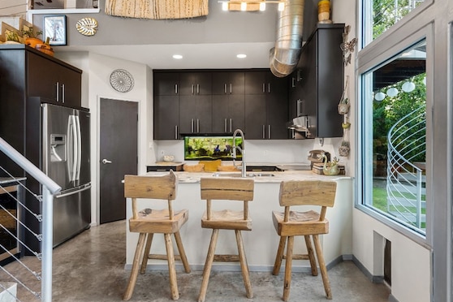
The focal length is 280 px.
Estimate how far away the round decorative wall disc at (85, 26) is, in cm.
403.1
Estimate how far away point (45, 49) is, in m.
3.829
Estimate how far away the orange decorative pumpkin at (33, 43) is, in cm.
375.4
